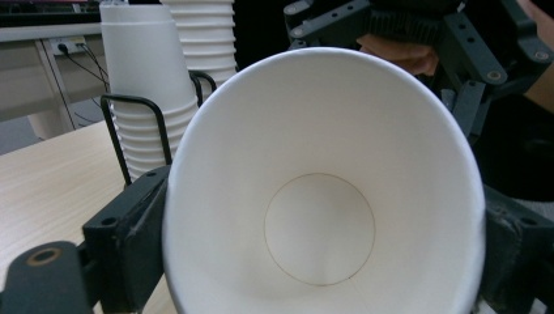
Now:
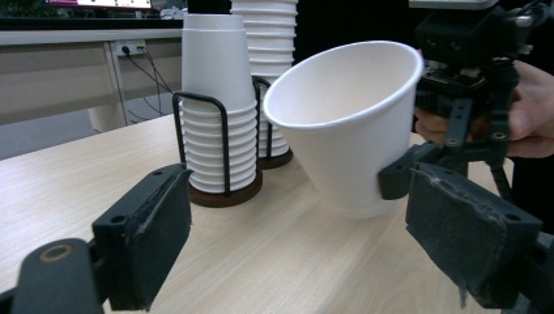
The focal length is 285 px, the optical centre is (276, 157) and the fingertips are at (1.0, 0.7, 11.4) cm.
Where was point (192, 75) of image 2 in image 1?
[119, 75]
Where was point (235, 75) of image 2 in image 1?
[168, 71]
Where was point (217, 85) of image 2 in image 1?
[148, 84]
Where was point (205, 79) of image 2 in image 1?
[134, 78]
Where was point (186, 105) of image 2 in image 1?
[117, 108]
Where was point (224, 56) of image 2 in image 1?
[152, 52]
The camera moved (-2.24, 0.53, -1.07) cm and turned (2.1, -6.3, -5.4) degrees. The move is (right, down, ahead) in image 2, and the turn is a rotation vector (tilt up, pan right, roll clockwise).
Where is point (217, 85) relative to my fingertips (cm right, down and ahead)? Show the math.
Match in image 1: (148, 84)
Lens distortion: small
Without the rotation = (148, 84) rotated by (-2.1, 6.3, 5.4) degrees = (191, 88)
Shift in x = 191 - 217 = -26 px
Pixels from centre = 191 - 276 = -85 px
Depth = (focal length × move right - pixels from centre × move ahead) / shift = (285 × (-2.24) - (-85) × (-1.07)) / (-26) = (-638.4 - 90.95) / (-26) = -729.35 / (-26) = 28.1 cm
Right of the camera = (x - centre x) × depth / focal length = (217 - 276) × 28.1 / 285 = -5.8 cm
Down from the camera = (y - centre y) × depth / focal length = (85 - 157) × 28.1 / 285 = -7.1 cm
Offset = (right, down, depth) - fingertips = (-5.8, -7.1, 28.1) - (1.0, 0.7, 11.4) = (-6.8, -7.8, 16.7) cm
Between the fingers? no
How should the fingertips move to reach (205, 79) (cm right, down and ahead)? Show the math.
Match in image 1: (134, 78)
Lens distortion: small
Without the rotation = (134, 78) rotated by (-2.1, 6.3, 5.4) degrees = (179, 82)
Shift in x = 179 - 205 = -26 px
Pixels from centre = 179 - 276 = -97 px
Depth = (focal length × move right - pixels from centre × move ahead) / shift = (285 × (-2.24) - (-97) × (-1.07)) / (-26) = (-638.4 - 103.79) / (-26) = -742.19 / (-26) = 28.5 cm
Right of the camera = (x - centre x) × depth / focal length = (205 - 276) × 28.5 / 285 = -7.1 cm
Down from the camera = (y - centre y) × depth / focal length = (79 - 157) × 28.5 / 285 = -7.8 cm
Offset = (right, down, depth) - fingertips = (-7.1, -7.8, 28.5) - (1.0, 0.7, 11.4) = (-8.1, -8.5, 17.1) cm
Between the fingers? no
